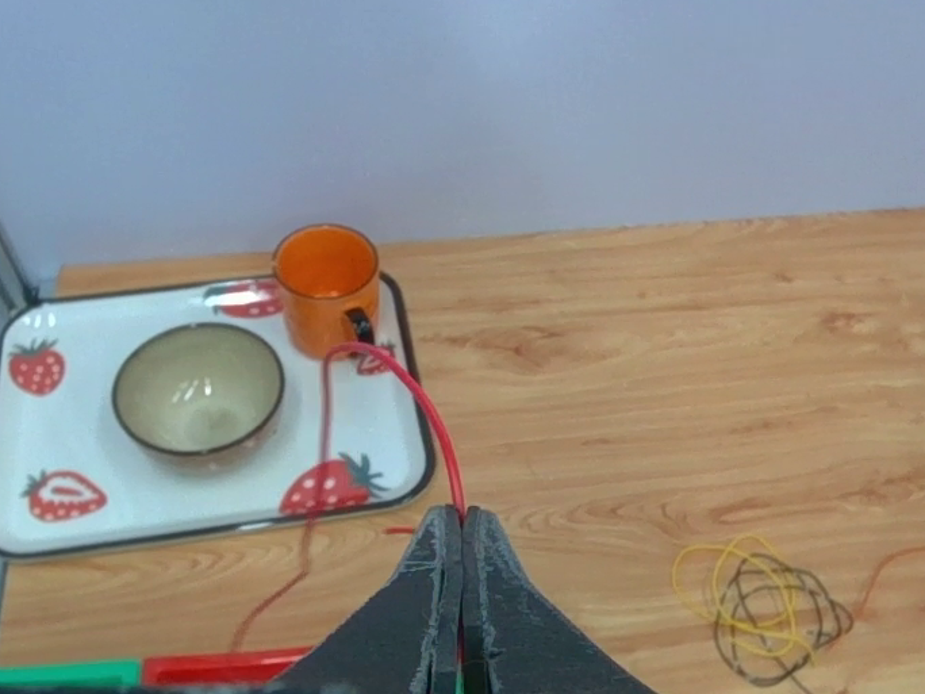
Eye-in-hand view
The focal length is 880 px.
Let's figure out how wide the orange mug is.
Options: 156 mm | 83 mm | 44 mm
83 mm
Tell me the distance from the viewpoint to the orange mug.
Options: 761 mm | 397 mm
761 mm
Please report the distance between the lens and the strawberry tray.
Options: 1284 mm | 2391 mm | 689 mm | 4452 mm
689 mm
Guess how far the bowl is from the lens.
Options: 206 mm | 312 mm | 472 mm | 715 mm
715 mm
